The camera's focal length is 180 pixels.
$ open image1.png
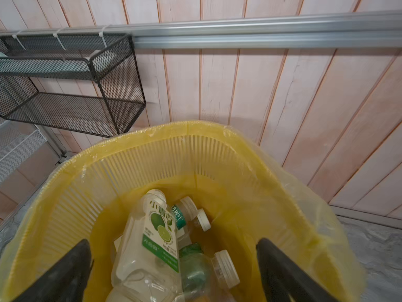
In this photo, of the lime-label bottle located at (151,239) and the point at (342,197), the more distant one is the point at (342,197).
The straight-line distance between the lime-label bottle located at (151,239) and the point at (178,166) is 4 in.
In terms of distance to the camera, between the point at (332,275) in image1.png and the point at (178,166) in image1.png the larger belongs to the point at (178,166) in image1.png.
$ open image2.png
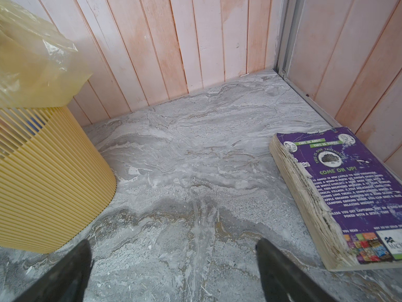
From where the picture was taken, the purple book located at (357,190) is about 11 in away.
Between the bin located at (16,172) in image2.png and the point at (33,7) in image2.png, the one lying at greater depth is the point at (33,7) in image2.png.
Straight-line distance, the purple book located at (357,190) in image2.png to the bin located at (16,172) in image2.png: 18 in.
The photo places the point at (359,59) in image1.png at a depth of 12 in.
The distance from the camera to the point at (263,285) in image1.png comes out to 4 in.
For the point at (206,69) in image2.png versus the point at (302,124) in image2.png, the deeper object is the point at (206,69) in image2.png.
